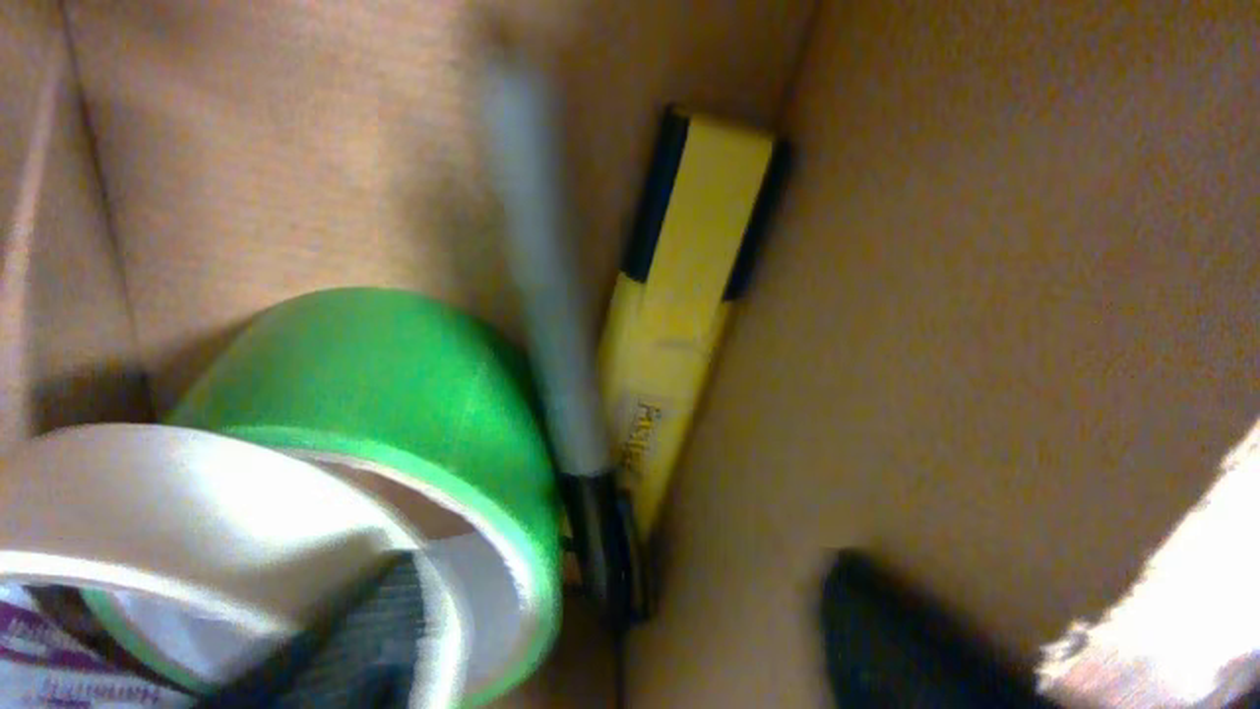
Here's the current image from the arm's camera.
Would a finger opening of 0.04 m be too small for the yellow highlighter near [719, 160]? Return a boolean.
False

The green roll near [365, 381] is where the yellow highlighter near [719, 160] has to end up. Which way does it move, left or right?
Left

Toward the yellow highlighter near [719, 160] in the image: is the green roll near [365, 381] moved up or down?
Up

